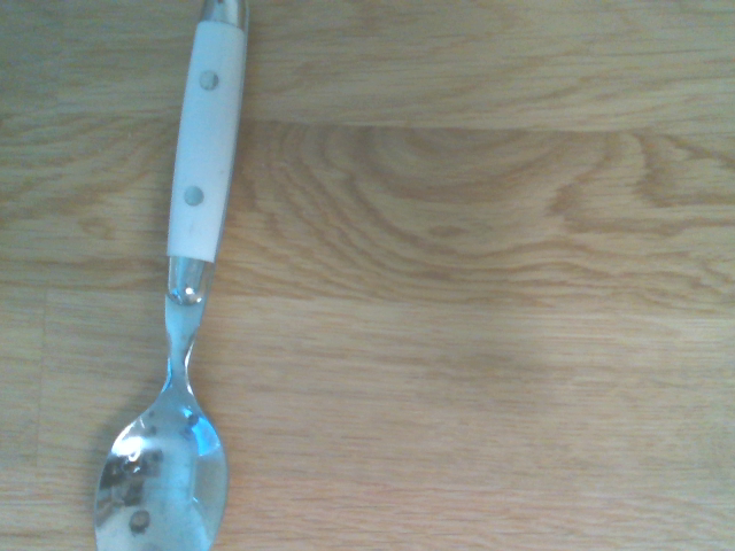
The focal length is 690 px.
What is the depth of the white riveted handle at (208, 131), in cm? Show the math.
Actual size ~ 6.5 cm
Edge pixels: (191, 258), (223, 23)
Apparent size = sqrt((223 - 191)**2 + (258 - 23)**2) = 237 px
Depth = focal length * actual size / apparent size = 690 * 6.5 / 237 = 18.9 cm
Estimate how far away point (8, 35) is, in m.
0.206
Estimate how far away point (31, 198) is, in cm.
20.4
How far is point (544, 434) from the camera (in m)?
0.200
